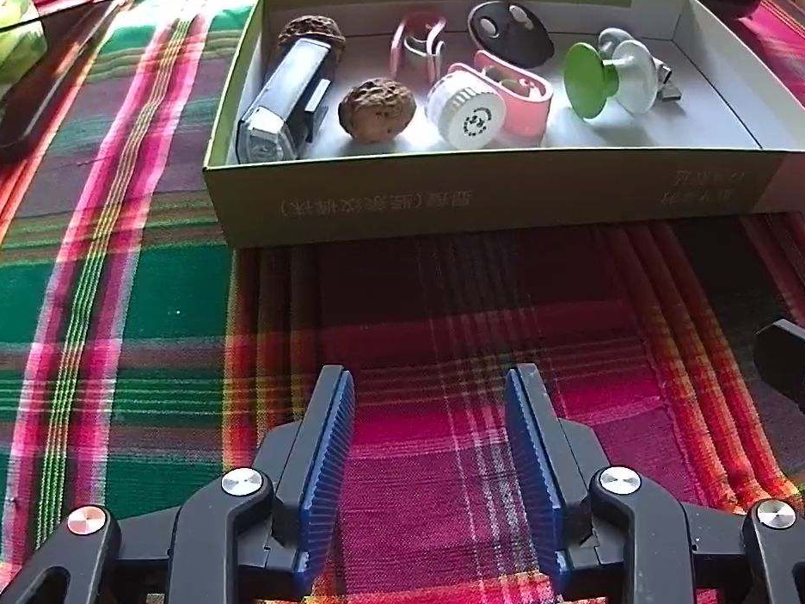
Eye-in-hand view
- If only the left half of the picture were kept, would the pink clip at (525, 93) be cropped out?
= yes
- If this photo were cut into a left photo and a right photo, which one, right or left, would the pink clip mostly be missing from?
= left
